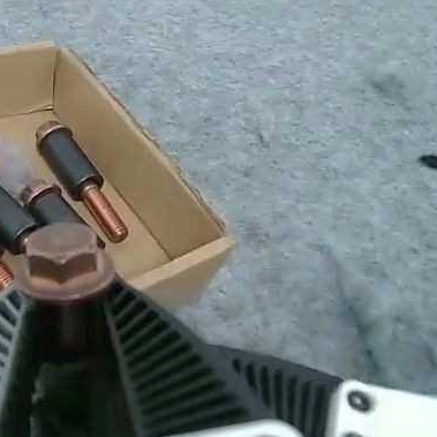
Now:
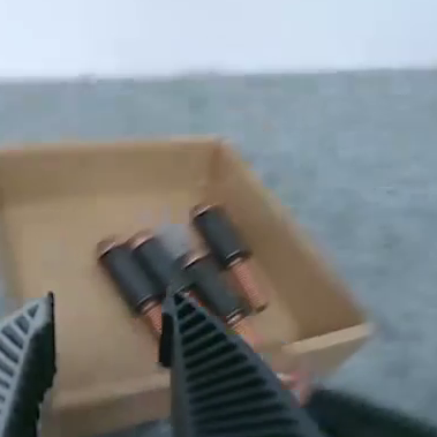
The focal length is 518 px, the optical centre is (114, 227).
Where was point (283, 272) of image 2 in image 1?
[142, 192]
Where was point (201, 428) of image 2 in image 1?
on the gripper
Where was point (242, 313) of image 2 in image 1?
[100, 246]
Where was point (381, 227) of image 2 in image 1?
[249, 126]
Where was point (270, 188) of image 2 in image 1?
[129, 98]
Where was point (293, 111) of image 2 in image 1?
[152, 7]
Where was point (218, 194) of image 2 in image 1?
[67, 111]
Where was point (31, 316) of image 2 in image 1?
on the gripper
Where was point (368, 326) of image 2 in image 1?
[227, 240]
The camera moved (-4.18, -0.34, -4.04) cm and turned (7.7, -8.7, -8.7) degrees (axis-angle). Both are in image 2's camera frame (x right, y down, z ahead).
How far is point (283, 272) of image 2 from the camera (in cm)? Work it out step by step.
Same point in image 1: (142, 192)
Lens distortion: small
Without the rotation = (142, 192) rotated by (-7.7, 8.7, 8.7) degrees = (222, 272)
Disparity in x = 222 - 283 = -61 px
Pixels from centre = 222 - 114 = 108 px
Depth = (focal length × move right - pixels from centre × move ahead) / disparity = (518 × (-4.18) - 108 × (-4.04)) / (-61) = (-2165.24 - (-436.32)) / (-61) = -1728.92 / (-61) = 28.3 cm
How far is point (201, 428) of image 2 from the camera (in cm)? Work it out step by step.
Same point in image 1: it moves with the camera, so can't triangulate
Depth ≈ 8.2 cm
